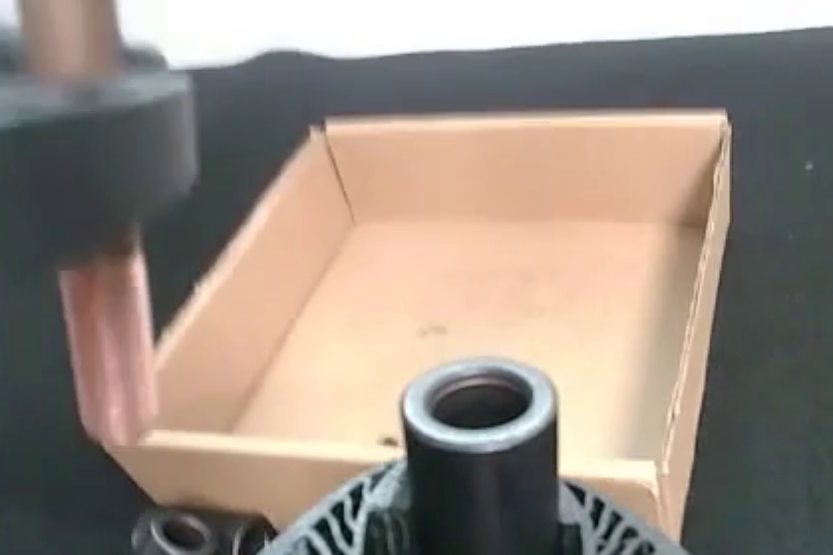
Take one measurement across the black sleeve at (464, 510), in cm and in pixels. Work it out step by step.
Actual size ≈ 1.9 cm
Endpoints: (410, 509), (557, 512)
Size in pixels = √((557 - 410)² + (512 - 509)²) = 147 px
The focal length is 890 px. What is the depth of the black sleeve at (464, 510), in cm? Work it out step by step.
Distance from the camera = focal length × actual size / size in pixels = 890 × 1.9 / 147 = 11.5 cm
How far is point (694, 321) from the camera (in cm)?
23.7
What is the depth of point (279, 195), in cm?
31.1
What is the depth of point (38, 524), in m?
0.277
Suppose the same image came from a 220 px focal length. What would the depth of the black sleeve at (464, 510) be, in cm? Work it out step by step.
Distance from the camera = focal length × actual size / size in pixels = 220 × 1.9 / 147 = 2.8 cm
